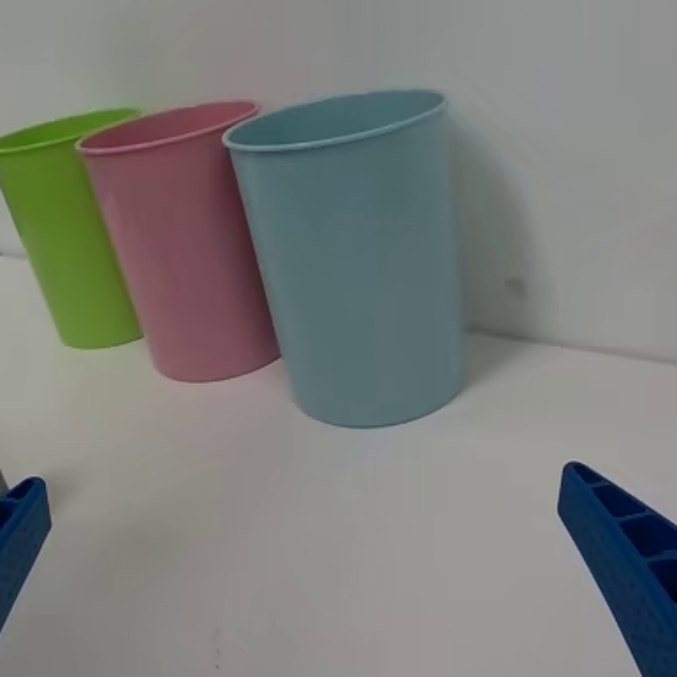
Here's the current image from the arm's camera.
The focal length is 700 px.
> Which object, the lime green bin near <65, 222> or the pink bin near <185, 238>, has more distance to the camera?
The lime green bin
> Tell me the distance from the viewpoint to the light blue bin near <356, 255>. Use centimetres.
46.0 centimetres
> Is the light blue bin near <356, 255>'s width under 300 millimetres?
Yes
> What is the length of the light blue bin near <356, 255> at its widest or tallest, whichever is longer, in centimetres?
26.7 centimetres
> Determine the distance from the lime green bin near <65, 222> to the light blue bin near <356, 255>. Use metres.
0.346 metres
